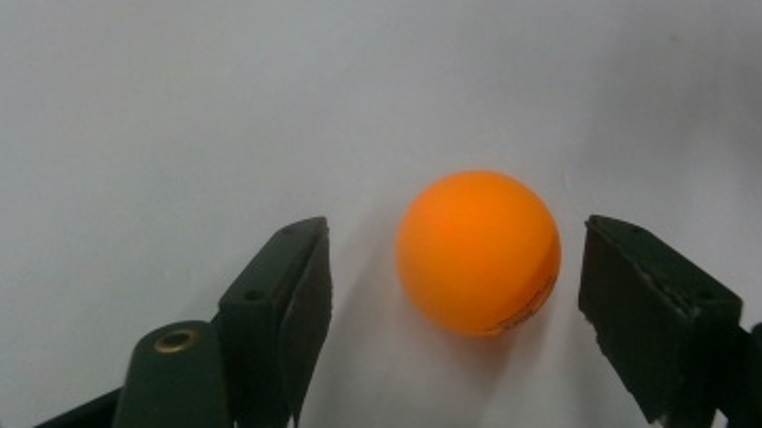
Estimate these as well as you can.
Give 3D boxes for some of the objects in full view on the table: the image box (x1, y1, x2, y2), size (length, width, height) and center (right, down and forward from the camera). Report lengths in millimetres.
orange ping pong ball: [395, 171, 561, 335]; [34, 32, 40]; [21, 15, 111] mm

